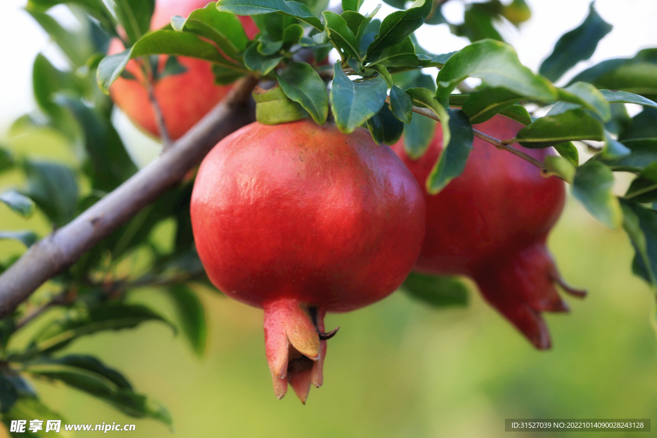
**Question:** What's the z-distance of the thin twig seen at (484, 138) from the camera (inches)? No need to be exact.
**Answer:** about 9 inches

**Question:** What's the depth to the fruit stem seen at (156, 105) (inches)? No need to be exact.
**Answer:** about 12 inches

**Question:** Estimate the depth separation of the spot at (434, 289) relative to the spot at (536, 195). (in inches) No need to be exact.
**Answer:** about 5 inches

